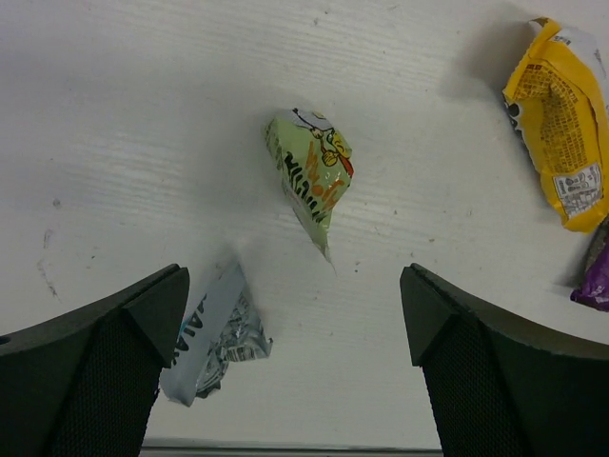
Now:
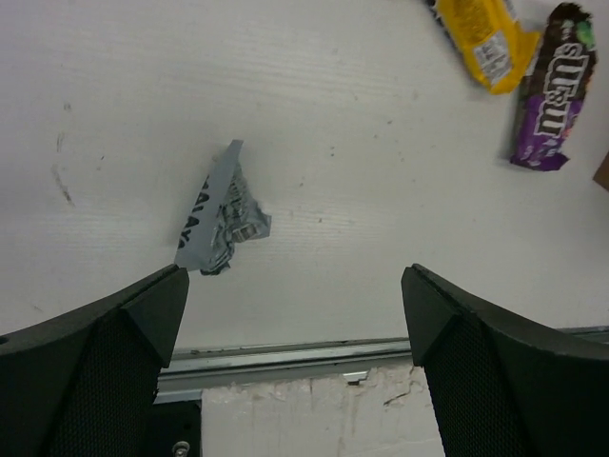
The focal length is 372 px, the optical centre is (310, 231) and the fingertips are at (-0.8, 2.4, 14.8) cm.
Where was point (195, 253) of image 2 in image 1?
[180, 382]
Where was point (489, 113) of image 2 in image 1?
[558, 238]
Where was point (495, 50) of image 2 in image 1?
[582, 184]
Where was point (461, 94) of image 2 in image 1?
[528, 214]
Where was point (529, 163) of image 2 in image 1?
[597, 299]
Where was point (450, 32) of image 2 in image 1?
[529, 149]
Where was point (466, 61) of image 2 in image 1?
[543, 183]
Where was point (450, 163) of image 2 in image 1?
[497, 287]
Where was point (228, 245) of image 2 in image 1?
[222, 363]
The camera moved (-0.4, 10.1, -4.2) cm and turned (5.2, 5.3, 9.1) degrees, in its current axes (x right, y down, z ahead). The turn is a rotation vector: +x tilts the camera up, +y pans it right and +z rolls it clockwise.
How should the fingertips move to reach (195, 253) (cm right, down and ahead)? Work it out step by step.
Match in image 1: (180, 382)
Lens distortion: small
Corrected for the turn = (180, 382) rotated by (-5.2, -5.3, -9.1) degrees = (164, 453)
Disparity in y = 453 − 253 = 200 px
Pixels from centre = 453 − 231 = 222 px
Depth = (focal length × move down − pixels from centre × move ahead) / disparity = (372 × 10.1 − 222 × (-4.2)) / 200 = (3757.2 − (-932.4)) / 200 = 4689.6 / 200 = 23.4 cm
Right of the camera = (x − centre x) × depth / focal length = (195 − 310) × 23.4 / 372 = -7.2 cm
Down from the camera = (y − centre y) × depth / focal length = (253 − 231) × 23.4 / 372 = 1.4 cm
From the fingertips = (right, down, depth) − fingertips = (-7.2, 1.4, 23.4) − (-0.8, 2.4, 14.8) = (-6.4, -1.0, 8.6) cm
Between the fingers? no
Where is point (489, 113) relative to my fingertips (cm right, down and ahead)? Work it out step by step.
Match in image 1: (558, 238)
Lens distortion: small
Corrected for the turn = (558, 238) rotated by (-5.2, -5.3, -9.1) degrees = (512, 236)
Disparity in y = 236 − 113 = 123 px
Pixels from centre = 236 − 231 = 5 px
Depth = (focal length × move down − pixels from centre × move ahead) / disparity = (372 × 10.1 − 5 × (-4.2)) / 123 = (3757.2 − (-21)) / 123 = 3778.2 / 123 = 30.7 cm
Right of the camera = (x − centre x) × depth / focal length = (489 − 310) × 30.7 / 372 = 14.8 cm
Down from the camera = (y − centre y) × depth / focal length = (113 − 231) × 30.7 / 372 = -9.7 cm
From the fingertips = (right, down, depth) − fingertips = (14.8, -9.7, 30.7) − (-0.8, 2.4, 14.8) = (15.6, -12.1, 15.9) cm
Between the fingers? no
